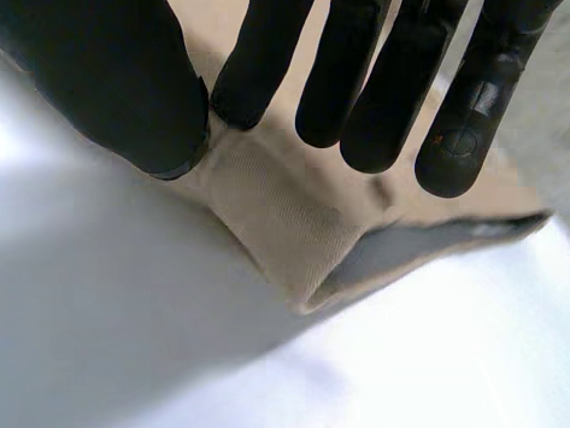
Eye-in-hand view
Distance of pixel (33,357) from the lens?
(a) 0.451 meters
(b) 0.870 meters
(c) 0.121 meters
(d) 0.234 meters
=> (c) 0.121 meters
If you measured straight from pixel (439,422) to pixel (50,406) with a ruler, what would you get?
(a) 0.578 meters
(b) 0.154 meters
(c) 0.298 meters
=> (b) 0.154 meters
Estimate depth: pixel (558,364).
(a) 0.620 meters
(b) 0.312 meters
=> (b) 0.312 meters
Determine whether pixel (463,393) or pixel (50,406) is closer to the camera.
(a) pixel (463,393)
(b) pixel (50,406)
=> (b) pixel (50,406)
